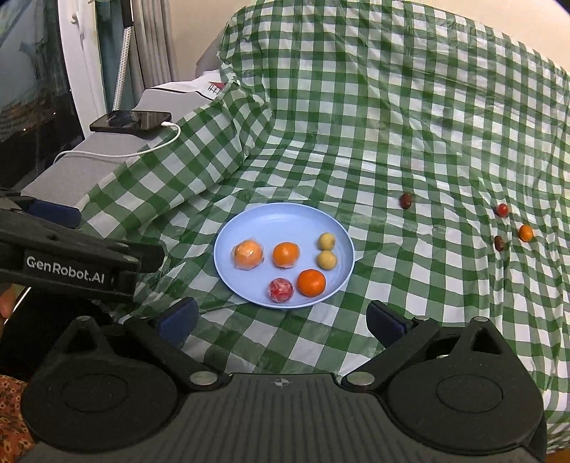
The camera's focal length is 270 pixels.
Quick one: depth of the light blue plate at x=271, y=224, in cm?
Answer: 43 cm
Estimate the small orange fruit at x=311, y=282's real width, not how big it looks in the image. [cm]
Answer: 4 cm
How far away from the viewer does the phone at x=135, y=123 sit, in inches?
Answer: 15 in
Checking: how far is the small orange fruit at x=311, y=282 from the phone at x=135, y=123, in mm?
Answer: 390 mm
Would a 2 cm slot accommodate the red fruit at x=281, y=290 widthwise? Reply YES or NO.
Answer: NO
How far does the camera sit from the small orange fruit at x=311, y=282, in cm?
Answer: 33 cm
